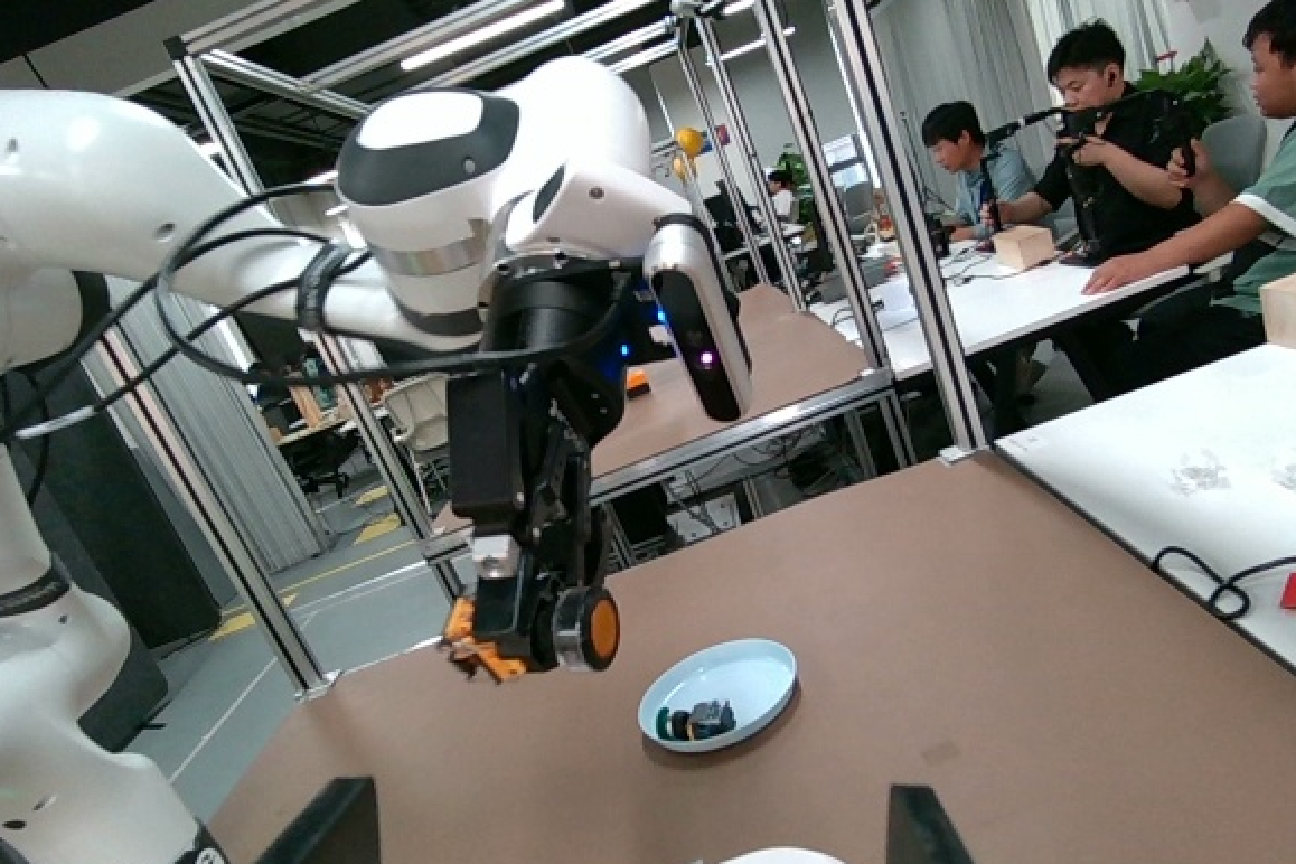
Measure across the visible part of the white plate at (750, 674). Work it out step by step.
Real span ≈ 18.3 cm
Opposite edges: (640, 726), (795, 667)
Apparent span = √((795 − 640)² + (726 − 667)²) = 166 px
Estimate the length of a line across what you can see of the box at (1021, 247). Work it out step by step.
Real span ≈ 18.4 cm
Opposite edges: (996, 256), (1051, 237)
Apparent span = √((1051 − 996)² + (256 − 237)²) = 58 px
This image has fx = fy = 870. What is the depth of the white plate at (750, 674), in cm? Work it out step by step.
Distance = focal length × real span / apparent span = 870 × 18.3 / 166 = 95.9 cm
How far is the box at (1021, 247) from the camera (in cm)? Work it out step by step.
Distance = focal length × real span / apparent span = 870 × 18.4 / 58 = 276.0 cm
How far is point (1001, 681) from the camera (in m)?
0.830
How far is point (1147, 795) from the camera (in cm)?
64.3
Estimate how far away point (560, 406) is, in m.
0.471
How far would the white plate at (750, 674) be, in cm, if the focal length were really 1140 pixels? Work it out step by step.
Distance = focal length × real span / apparent span = 1140 × 18.3 / 166 = 125.7 cm
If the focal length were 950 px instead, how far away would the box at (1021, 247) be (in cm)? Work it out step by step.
Distance = focal length × real span / apparent span = 950 × 18.4 / 58 = 301.4 cm
